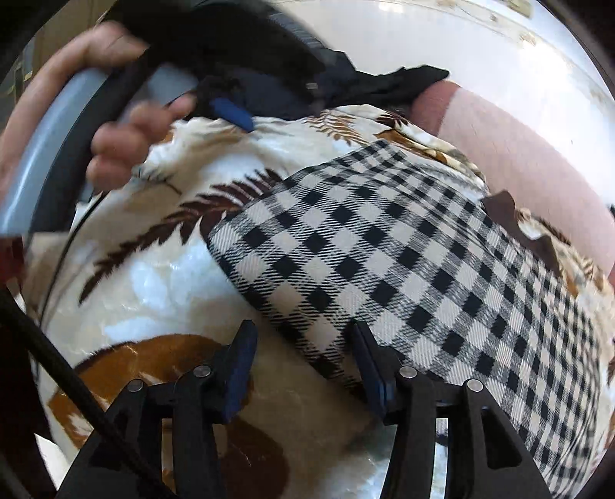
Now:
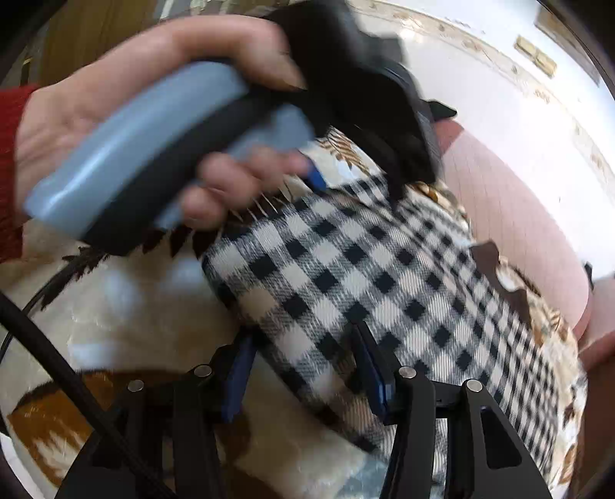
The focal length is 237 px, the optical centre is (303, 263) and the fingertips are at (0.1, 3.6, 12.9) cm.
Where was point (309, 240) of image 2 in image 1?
[299, 210]
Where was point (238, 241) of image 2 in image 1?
[233, 220]
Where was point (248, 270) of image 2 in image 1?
[242, 240]
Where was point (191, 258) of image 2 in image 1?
[200, 241]
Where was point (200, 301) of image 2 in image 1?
[209, 274]
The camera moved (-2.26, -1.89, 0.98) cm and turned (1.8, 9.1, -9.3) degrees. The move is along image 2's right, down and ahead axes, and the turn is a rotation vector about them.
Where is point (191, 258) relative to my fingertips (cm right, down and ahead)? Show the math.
Same point in image 1: (200, 241)
Lens distortion: small
Corrected for the turn = (200, 241) rotated by (-1.8, -9.1, 9.3) degrees = (157, 226)
Disparity in x = 157 - 191 = -34 px
Pixels from centre = 157 - 303 = -146 px
Depth = (focal length * move right - pixels from centre * move ahead) / disparity = (237 * (-2.26) - (-146) * 0.98) / (-34) = (-535.62 - (-143.08)) / (-34) = -392.54 / (-34) = 11.5 cm
Right of the camera ~ -5.9 cm
Down from the camera ~ -0.3 cm
Offset = (right, down, depth) - fingertips = (-5.9, -0.3, 11.5) - (0.1, 3.6, 12.9) = (-6.0, -3.9, -1.4) cm
Between the fingers? no
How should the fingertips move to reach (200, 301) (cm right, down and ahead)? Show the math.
Same point in image 1: (209, 274)
Lens distortion: small
Corrected for the turn = (209, 274) rotated by (-1.8, -9.1, 9.3) degrees = (161, 263)
Disparity in x = 161 - 200 = -39 px
Pixels from centre = 161 - 303 = -142 px
Depth = (focal length * move right - pixels from centre * move ahead) / disparity = (237 * (-2.26) - (-142) * 0.98) / (-39) = (-535.62 - (-139.16)) / (-39) = -396.46 / (-39) = 10.2 cm
Right of the camera ~ -4.8 cm
Down from the camera ~ 1.8 cm
Offset = (right, down, depth) - fingertips = (-4.8, 1.8, 10.2) - (0.1, 3.6, 12.9) = (-4.9, -1.8, -2.7) cm
Between the fingers? no
